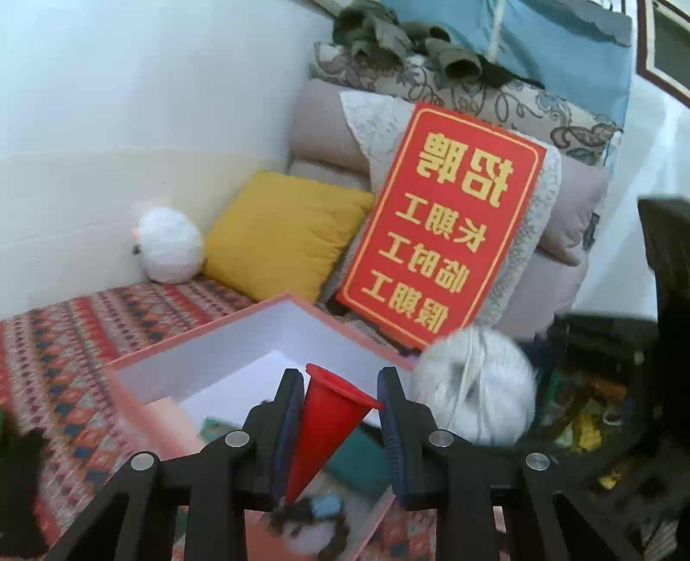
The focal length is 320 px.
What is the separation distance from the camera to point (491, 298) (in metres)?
0.62

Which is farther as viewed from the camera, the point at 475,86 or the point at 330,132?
the point at 330,132

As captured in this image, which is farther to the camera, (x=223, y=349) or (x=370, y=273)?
(x=370, y=273)

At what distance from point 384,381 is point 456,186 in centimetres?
59.3

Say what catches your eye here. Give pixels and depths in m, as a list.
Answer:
- red cone [324, 427]: 0.092 m

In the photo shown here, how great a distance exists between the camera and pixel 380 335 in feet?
2.27

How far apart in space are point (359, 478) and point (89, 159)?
71.4 cm

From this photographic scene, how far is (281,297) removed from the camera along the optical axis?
527 mm

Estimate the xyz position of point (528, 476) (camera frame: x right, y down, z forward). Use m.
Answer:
(0.039, 0.040, 0.053)

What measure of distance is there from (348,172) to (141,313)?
587mm

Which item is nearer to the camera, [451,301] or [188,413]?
[188,413]

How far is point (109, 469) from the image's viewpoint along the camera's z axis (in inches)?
10.26

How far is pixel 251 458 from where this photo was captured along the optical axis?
66 millimetres

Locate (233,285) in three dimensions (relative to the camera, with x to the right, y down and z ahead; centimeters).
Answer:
(-25.8, -1.3, 71.8)

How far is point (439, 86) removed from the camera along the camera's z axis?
2.061 ft

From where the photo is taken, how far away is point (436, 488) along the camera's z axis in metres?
0.06

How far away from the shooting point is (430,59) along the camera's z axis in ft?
1.99

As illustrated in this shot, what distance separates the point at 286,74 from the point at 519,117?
24.31 inches
